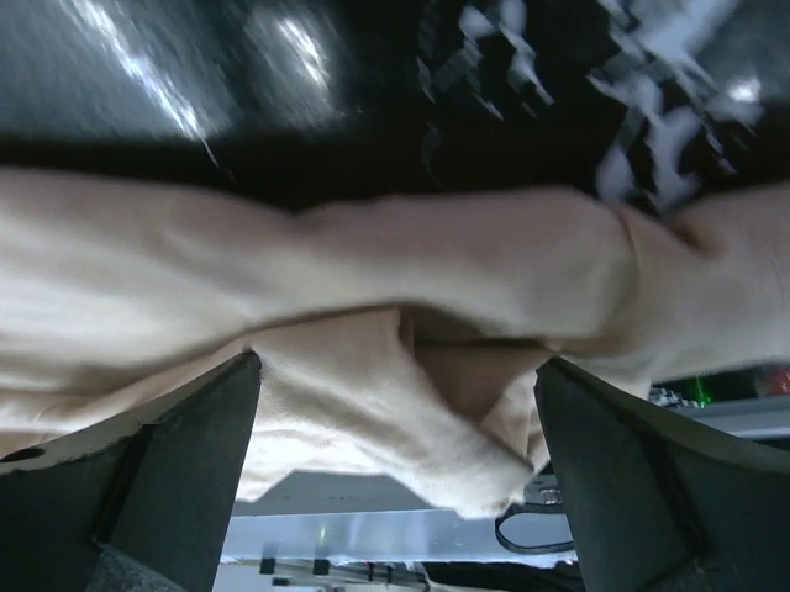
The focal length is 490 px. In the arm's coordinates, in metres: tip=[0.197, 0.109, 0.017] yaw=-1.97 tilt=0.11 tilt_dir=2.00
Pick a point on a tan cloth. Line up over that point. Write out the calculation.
Tan cloth: at (377, 308)
Spot straight below the gripper: (396, 336)
Offset right in the picture: about -0.003 m
Offset up in the picture: about 0.033 m
Picture right, in the arm's axes = (cos(yaw), sin(yaw)) = (cos(-1.97), sin(-1.97)) = (-0.389, -0.921)
Picture up, in the arm's axes = (-sin(yaw), cos(yaw)) = (0.921, -0.389)
Move = offset right * picture right + offset up * picture up = -0.003 * (-0.389, -0.921) + 0.033 * (0.921, -0.389) = (0.032, -0.010) m
Goal = tip + move = (0.197, 0.109) + (0.032, -0.010) = (0.229, 0.099) m
Distance to move = sqrt(0.032^2 + (-0.010)^2) = 0.034 m
Lined up before moving (within 0.02 m)? 0.034 >= 0.02, so no
